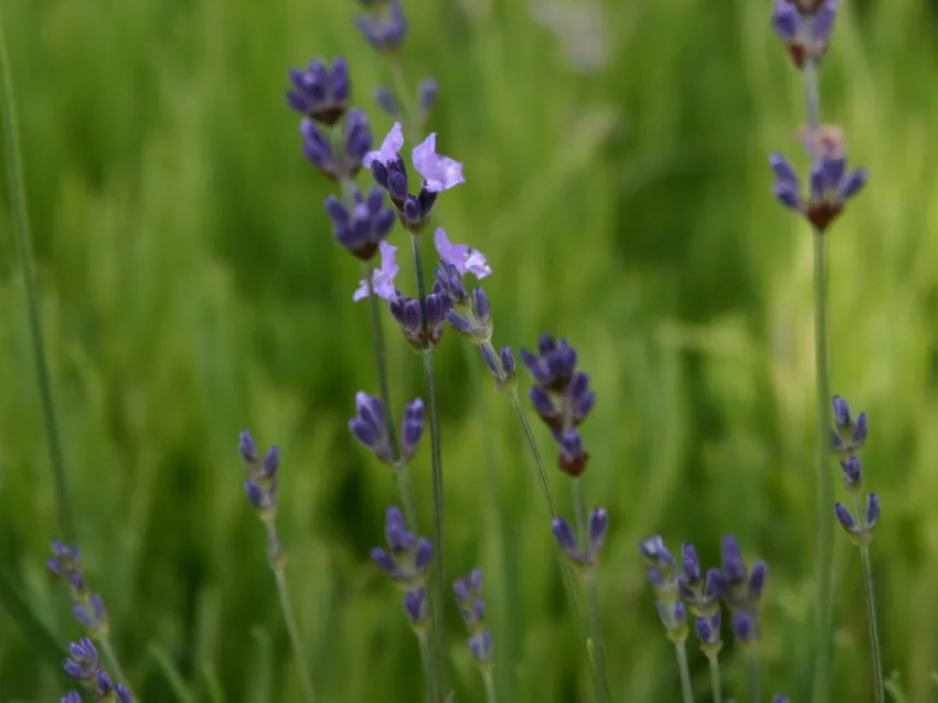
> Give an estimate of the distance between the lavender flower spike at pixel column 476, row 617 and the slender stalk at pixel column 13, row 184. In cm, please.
12.0 cm
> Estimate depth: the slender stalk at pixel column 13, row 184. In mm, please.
398 mm
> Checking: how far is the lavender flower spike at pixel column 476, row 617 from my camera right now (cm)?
35.6 cm
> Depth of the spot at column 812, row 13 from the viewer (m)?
0.363 m
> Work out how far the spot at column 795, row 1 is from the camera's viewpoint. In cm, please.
36.3 cm
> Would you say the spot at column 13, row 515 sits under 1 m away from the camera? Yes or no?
Yes
